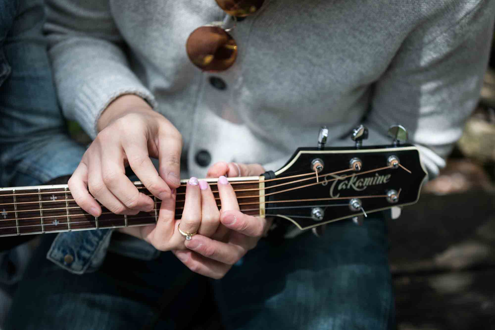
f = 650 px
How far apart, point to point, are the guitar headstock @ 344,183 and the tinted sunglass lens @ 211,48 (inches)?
roughly 8.2in
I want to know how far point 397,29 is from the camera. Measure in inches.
Estimated at 27.7in.
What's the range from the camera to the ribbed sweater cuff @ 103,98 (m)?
The depth is 0.752m.
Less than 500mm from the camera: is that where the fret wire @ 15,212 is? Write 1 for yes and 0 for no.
0
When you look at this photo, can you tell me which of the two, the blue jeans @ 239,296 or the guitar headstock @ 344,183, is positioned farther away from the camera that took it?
My answer is the blue jeans.
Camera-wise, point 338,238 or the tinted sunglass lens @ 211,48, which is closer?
The tinted sunglass lens @ 211,48 is closer.
